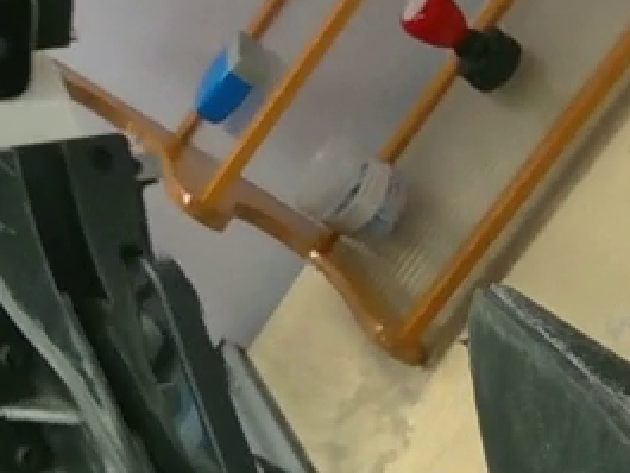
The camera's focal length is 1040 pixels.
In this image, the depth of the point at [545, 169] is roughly 0.590 meters.
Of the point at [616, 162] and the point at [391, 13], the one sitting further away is the point at [391, 13].
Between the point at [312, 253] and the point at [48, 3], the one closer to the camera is the point at [48, 3].
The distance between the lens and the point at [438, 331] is 0.630 meters.
